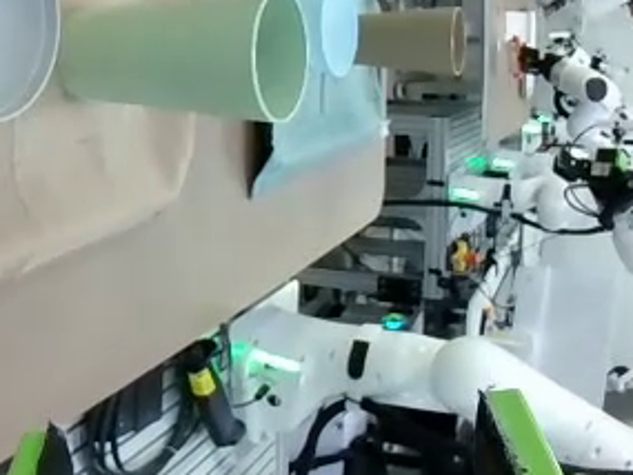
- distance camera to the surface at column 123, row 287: 77.8 centimetres
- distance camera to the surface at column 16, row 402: 61.6 centimetres
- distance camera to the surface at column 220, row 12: 49.2 centimetres
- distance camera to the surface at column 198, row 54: 49.3 centimetres
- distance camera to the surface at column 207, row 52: 49.0 centimetres
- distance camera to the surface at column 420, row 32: 99.6 centimetres
